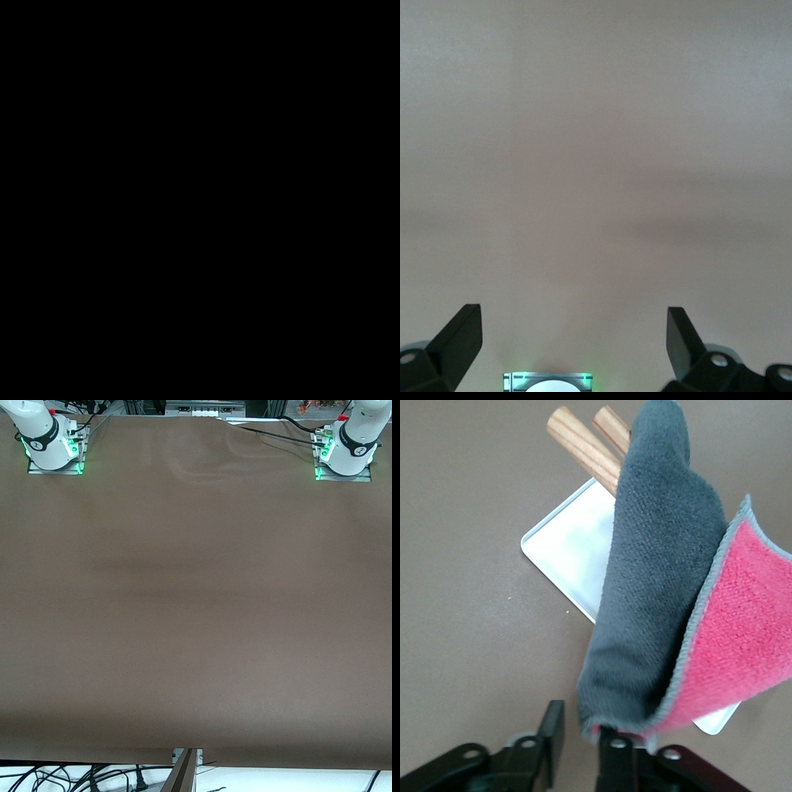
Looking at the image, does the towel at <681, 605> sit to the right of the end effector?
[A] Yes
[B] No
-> [A] Yes
